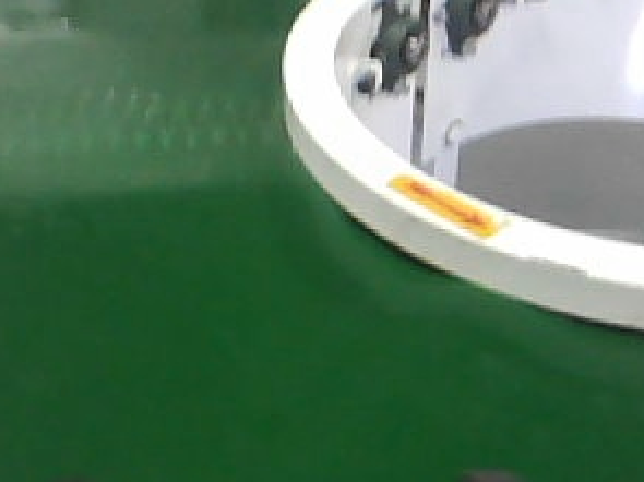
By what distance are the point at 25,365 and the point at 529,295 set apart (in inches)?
11.77

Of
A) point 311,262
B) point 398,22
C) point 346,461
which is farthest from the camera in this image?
point 398,22

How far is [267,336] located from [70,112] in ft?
1.018

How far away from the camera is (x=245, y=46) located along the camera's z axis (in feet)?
3.082

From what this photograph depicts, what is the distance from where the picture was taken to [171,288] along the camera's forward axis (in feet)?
2.195

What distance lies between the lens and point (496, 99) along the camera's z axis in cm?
115.2

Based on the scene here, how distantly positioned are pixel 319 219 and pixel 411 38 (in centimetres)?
30.2

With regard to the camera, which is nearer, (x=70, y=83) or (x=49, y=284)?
(x=49, y=284)

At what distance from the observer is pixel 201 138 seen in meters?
0.813

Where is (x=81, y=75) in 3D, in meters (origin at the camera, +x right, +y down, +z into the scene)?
(-0.199, -0.137, 0.893)

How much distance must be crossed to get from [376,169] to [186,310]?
158 mm

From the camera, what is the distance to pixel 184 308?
0.653m

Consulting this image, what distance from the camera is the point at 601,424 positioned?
581 millimetres

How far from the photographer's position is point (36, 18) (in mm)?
981

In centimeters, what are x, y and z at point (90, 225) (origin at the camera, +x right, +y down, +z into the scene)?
(-15.6, -1.0, 72.2)

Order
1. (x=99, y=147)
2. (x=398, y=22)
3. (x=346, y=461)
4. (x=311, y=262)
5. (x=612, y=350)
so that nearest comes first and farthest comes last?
(x=346, y=461) → (x=612, y=350) → (x=311, y=262) → (x=99, y=147) → (x=398, y=22)

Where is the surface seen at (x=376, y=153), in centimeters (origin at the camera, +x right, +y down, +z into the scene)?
(3.5, -5.8, 72.3)

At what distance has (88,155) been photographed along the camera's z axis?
79.2 cm

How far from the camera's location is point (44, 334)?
2.077 ft

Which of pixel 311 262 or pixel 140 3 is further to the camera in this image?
pixel 140 3

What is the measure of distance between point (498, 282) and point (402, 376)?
93 mm
